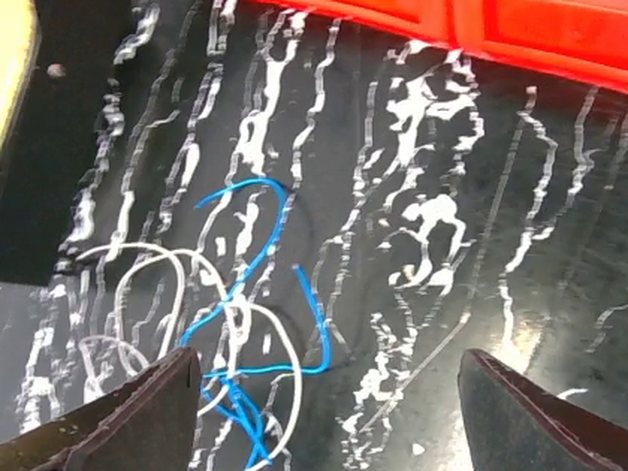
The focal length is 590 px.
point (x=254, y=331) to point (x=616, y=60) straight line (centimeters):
21.3
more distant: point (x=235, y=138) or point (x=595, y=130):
point (x=235, y=138)
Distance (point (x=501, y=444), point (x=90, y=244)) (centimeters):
39.4
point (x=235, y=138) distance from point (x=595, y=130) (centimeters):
20.2
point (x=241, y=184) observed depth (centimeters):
34.1
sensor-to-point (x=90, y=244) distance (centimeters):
44.4
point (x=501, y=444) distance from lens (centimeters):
10.7
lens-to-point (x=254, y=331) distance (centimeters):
31.7
